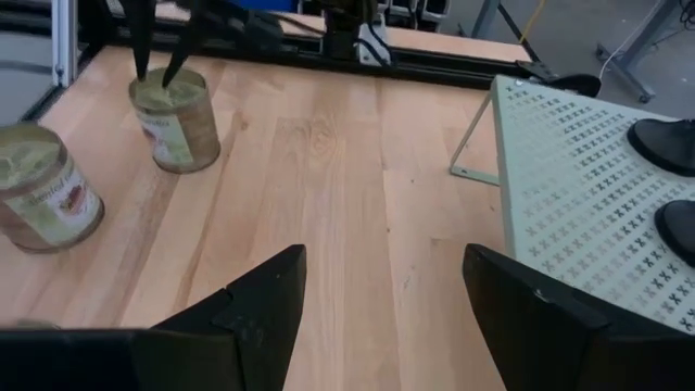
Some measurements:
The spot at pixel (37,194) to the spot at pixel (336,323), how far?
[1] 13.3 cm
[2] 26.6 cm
[2] 26.6 cm
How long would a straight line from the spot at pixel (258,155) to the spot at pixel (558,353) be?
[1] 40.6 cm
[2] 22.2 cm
[1] 40.6 cm
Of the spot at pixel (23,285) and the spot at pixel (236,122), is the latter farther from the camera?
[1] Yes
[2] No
[1] Yes
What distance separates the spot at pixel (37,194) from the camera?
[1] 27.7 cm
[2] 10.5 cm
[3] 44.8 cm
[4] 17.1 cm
[1] 27.7 cm
